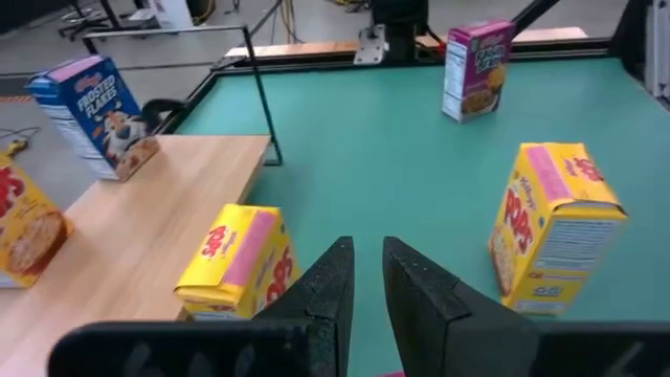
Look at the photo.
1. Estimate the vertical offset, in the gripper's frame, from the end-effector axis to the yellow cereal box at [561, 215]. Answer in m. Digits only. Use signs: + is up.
-0.026
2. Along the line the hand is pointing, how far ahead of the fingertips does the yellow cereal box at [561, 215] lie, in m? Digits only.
0.086
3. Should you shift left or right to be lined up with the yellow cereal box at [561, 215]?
right
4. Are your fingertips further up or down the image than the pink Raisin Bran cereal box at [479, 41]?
down
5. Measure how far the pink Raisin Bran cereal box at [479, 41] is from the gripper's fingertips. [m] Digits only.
0.401
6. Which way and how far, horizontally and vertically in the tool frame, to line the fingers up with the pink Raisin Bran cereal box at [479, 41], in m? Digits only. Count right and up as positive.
[0.163, 0.088]
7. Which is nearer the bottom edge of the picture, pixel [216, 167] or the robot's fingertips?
the robot's fingertips
